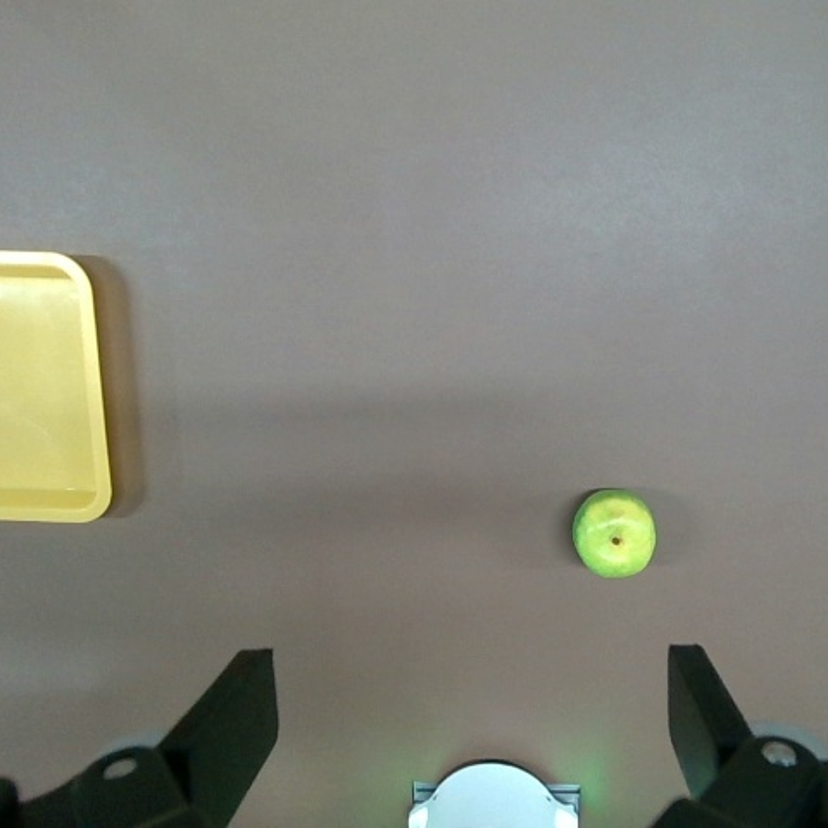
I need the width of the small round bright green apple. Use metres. 0.074 meters or so.
